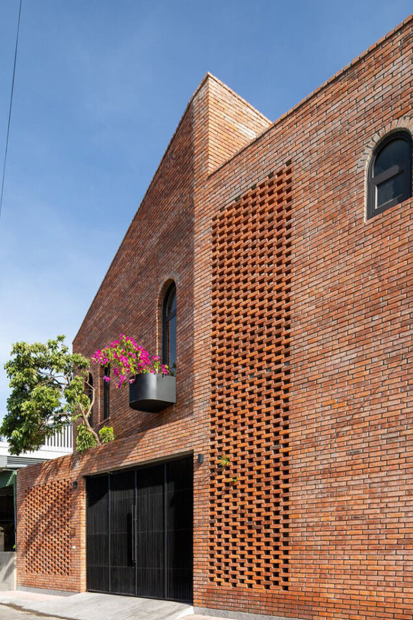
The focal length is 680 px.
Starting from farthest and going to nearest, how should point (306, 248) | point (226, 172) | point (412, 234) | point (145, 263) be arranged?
point (145, 263) > point (226, 172) > point (306, 248) > point (412, 234)

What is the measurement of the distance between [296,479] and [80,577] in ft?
31.6

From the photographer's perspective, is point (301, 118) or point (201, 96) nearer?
point (301, 118)

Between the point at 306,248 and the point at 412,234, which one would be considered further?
the point at 306,248

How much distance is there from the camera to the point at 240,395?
40.1 ft

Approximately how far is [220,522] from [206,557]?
782 mm

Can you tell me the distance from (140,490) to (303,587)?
20.6ft

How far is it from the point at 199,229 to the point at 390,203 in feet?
16.7

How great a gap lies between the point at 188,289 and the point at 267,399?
167 inches

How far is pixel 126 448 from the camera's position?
15948 mm

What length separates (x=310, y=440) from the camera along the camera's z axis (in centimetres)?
1057

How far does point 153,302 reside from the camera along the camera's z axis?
17112 mm

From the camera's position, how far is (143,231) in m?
18.5

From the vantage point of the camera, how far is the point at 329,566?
983 cm

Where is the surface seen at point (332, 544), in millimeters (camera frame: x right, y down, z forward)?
(1841, 3416, 9869)

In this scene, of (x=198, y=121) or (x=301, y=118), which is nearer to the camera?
(x=301, y=118)

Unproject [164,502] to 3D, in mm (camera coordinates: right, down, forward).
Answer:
(-914, 4161, 14608)

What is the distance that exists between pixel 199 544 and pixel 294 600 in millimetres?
2732

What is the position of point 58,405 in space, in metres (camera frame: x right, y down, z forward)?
(-4.33, 2.79, 19.81)

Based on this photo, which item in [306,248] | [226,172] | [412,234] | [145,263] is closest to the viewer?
[412,234]

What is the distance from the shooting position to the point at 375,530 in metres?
9.23

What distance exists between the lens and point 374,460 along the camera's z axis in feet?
31.0

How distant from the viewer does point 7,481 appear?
24.9m
